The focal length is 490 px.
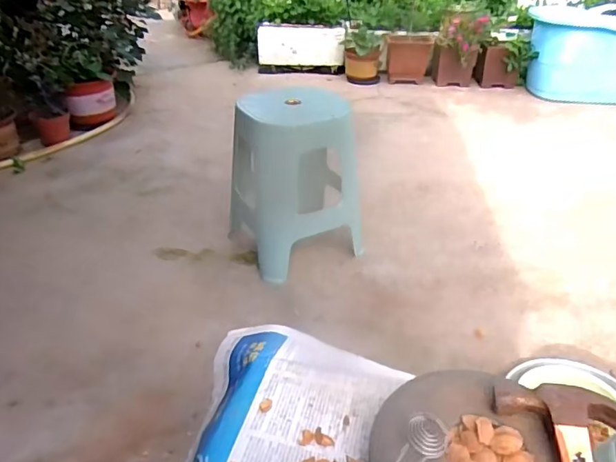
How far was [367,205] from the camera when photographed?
5.836 ft

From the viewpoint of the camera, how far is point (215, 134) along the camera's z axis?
2.211 m

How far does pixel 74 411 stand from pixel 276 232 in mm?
664

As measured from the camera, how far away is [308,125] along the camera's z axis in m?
1.293

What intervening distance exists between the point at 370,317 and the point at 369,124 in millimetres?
1693

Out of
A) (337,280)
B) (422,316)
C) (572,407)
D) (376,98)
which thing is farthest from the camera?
(376,98)

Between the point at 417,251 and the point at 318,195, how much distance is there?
38.0cm

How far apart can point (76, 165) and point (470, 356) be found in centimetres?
160.8

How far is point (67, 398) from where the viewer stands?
1135 millimetres

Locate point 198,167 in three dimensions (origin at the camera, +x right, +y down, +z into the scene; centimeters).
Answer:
(-42.4, -24.4, 190.2)

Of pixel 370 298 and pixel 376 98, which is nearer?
pixel 370 298

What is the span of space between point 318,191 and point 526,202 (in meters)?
1.342

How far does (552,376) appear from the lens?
104.8cm

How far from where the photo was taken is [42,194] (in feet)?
5.615

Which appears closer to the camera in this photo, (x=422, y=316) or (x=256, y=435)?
(x=256, y=435)

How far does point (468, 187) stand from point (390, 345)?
873mm

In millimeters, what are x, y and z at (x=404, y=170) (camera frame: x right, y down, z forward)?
(388, -243, 1969)

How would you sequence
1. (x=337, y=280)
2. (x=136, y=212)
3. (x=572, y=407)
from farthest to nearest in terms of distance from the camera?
(x=136, y=212) > (x=337, y=280) > (x=572, y=407)

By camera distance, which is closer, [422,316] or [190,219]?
[422,316]

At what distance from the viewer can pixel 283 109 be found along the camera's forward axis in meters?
1.343

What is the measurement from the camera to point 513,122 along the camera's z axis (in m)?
2.393

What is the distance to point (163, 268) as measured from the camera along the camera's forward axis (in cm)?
146.8

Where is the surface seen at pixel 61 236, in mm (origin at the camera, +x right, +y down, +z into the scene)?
(-784, 16, 1570)
